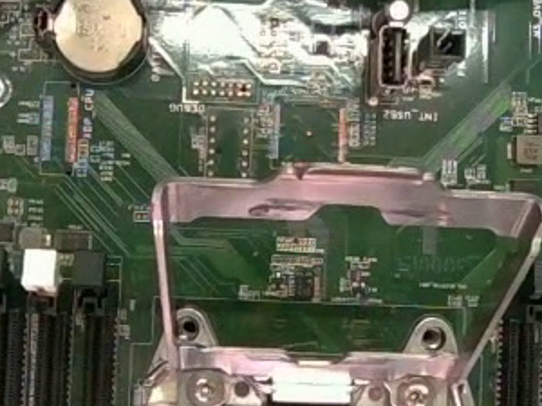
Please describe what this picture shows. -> The picture shows a close view of a green computer motherboard with a round coin cell battery, various connectors and a transparent, pinkish plastic frame over its lower half.
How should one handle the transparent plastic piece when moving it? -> Gently, avoiding the nearby components.
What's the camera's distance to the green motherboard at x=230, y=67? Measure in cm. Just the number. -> 16.7
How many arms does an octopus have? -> Eight arms.
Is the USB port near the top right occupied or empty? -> It is empty.
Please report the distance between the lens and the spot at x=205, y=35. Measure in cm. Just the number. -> 16.7
